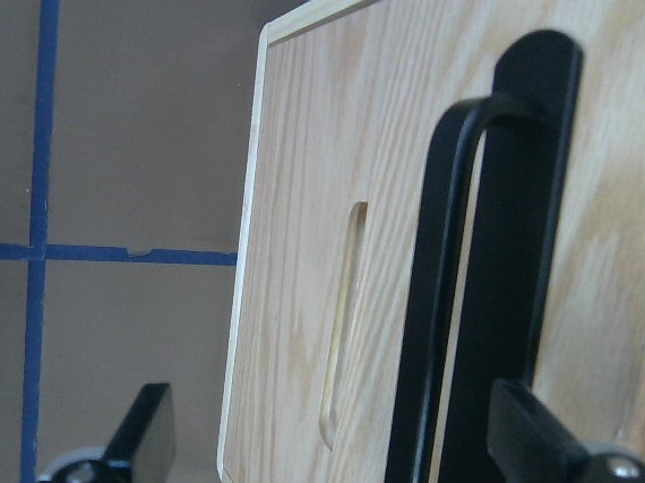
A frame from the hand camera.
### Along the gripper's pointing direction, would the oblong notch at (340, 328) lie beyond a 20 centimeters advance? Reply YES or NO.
NO.

